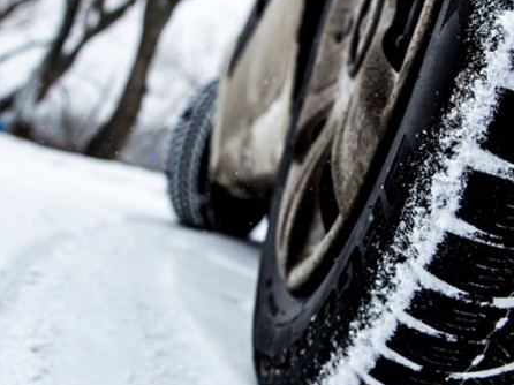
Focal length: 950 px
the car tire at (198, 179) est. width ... 0.17 m
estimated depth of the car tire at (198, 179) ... 3.86 m
